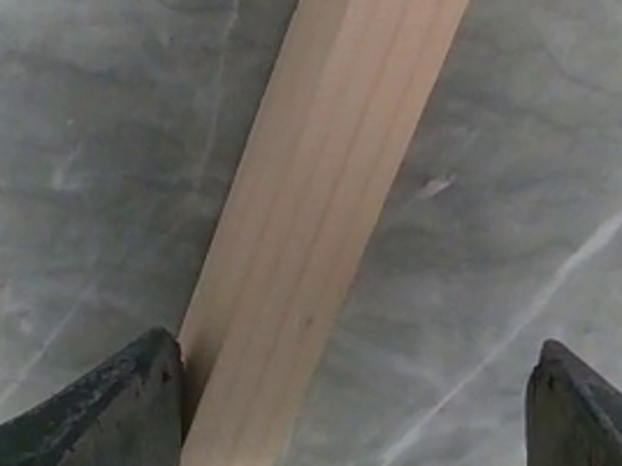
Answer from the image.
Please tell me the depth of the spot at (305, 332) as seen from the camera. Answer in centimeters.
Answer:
~14 cm
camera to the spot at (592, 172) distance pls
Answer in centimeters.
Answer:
~16 cm
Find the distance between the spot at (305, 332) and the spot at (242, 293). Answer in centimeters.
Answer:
~1 cm
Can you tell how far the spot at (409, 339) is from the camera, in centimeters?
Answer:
~17 cm
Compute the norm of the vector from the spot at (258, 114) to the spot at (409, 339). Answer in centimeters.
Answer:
~5 cm
